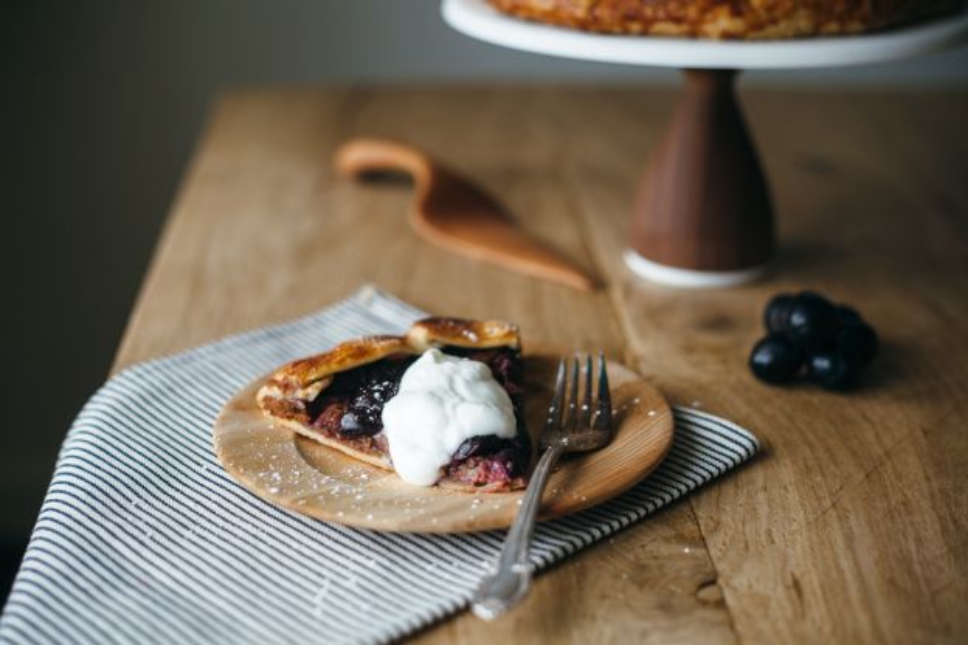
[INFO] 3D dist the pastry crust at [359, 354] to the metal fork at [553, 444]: 10.5cm
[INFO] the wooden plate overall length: 19.4cm
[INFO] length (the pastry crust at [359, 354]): 12.6cm
